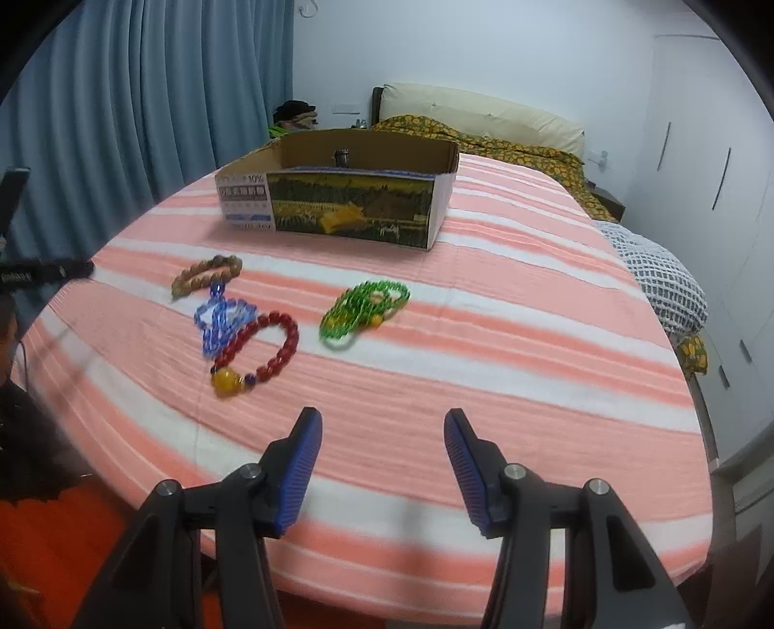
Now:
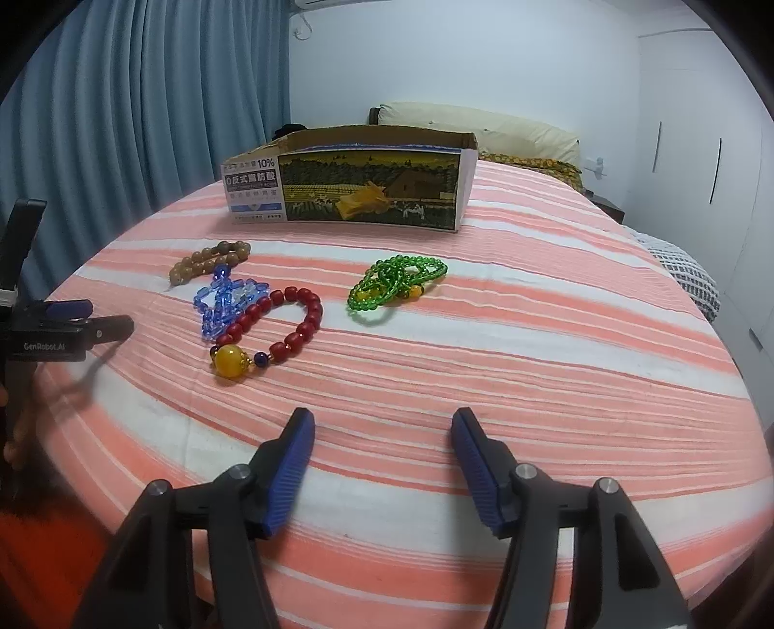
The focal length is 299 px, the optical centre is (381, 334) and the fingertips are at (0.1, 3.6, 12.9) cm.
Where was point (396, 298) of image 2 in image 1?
[359, 326]
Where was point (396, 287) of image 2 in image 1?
[360, 316]
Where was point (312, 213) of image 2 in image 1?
[298, 226]
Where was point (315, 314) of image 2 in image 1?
[292, 340]
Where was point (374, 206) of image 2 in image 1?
[354, 224]
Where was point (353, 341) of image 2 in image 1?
[321, 365]
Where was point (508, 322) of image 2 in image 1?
[451, 351]
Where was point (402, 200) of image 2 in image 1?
[379, 220]
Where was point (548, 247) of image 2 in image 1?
[515, 266]
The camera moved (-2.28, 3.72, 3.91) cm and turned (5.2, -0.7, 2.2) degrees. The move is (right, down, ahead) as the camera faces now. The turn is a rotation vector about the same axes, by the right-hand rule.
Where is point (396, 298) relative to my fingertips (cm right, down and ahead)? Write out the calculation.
Match in image 1: (359, 326)
Lens distortion: small
Without the rotation = (359, 326) rotated by (-5.2, 0.7, -2.2) degrees = (363, 354)
Parallax in y = 354 − 298 = 56 px
Pixels from centre = 354 − 334 = 20 px
Depth = (focal length × move down − pixels from centre × move ahead) / parallax = (299 × 3.72 − 20 × 3.91) / 56 = (1112.28 − 78.2) / 56 = 1034.08 / 56 = 18.5 cm
Right of the camera = (x − centre x) × depth / focal length = (396 − 381) × 18.5 / 299 = 0.9 cm
Down from the camera = (y − centre y) × depth / focal length = (298 − 334) × 18.5 / 299 = -2.2 cm
Offset = (right, down, depth) − fingertips = (0.9, -2.2, 18.5) − (0.1, 3.6, 12.9) = (0.8, -5.8, 5.6) cm
Between the fingers? no
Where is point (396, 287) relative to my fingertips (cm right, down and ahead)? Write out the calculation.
Match in image 1: (360, 316)
Lens distortion: small
Without the rotation = (360, 316) rotated by (-5.2, 0.7, -2.2) degrees = (364, 344)
Parallax in y = 344 − 287 = 57 px
Pixels from centre = 344 − 334 = 10 px
Depth = (focal length × move down − pixels from centre × move ahead) / parallax = (299 × 3.72 − 10 × 3.91) / 57 = (1112.28 − 39.1) / 57 = 1073.18 / 57 = 18.8 cm
Right of the camera = (x − centre x) × depth / focal length = (396 − 381) × 18.8 / 299 = 0.9 cm
Down from the camera = (y − centre y) × depth / focal length = (287 − 334) × 18.8 / 299 = -3.0 cm
Offset = (right, down, depth) − fingertips = (0.9, -3.0, 18.8) − (0.1, 3.6, 12.9) = (0.8, -6.6, 5.9) cm
Between the fingers? no
